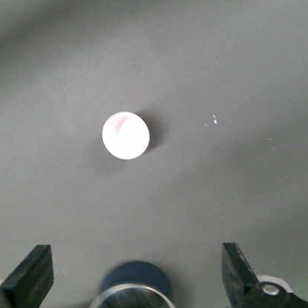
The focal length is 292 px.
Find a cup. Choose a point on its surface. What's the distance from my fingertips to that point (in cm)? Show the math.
Where the fingertips would meet: at (137, 262), depth ≈ 16.4 cm
Cup: at (125, 136), depth ≈ 53.7 cm
Ahead = object depth - fingertip depth = 53.7 - 16.4 = 37.3 cm
Right of the fingertips ≈ -4.6 cm
Down from the fingertips ≈ -9.2 cm
Distance = √(ahead² + right² + down²) = √(37.3² + (-4.6)² + (-9.2)²) = 38.7 cm
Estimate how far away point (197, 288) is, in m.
0.63
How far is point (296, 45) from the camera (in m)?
0.53
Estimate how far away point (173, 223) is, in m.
0.60
